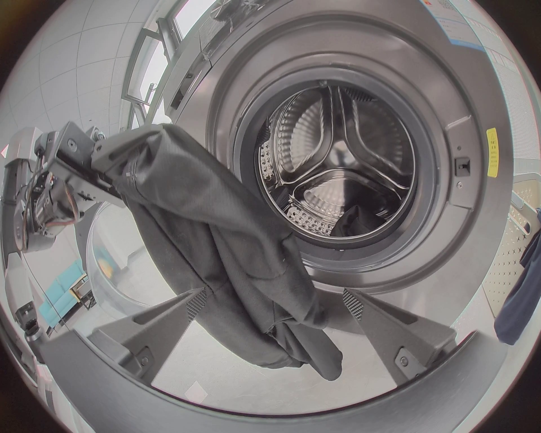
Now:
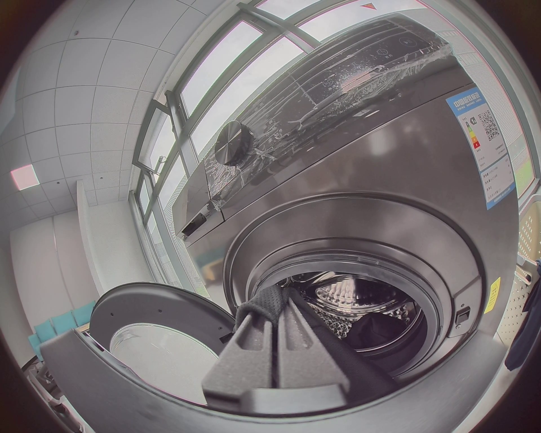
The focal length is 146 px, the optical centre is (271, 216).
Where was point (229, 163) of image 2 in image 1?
[221, 17]
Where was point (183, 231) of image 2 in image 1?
[172, 104]
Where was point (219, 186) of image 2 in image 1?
[210, 38]
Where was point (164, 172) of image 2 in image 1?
[155, 101]
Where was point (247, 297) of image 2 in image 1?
[228, 147]
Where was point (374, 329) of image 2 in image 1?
[360, 219]
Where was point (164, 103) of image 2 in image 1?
[155, 30]
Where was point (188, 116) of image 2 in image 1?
[182, 38]
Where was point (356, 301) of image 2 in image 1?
[344, 206]
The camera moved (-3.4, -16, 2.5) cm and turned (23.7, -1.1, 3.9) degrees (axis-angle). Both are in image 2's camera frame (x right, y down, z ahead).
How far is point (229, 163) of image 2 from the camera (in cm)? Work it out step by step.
In image 1: (221, 17)
Lens distortion: too large to triangulate
Estimated depth ~ 17.6 cm
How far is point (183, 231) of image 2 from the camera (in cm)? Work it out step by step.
In image 1: (172, 104)
Lens distortion: too large to triangulate
Estimated depth ~ 30.6 cm
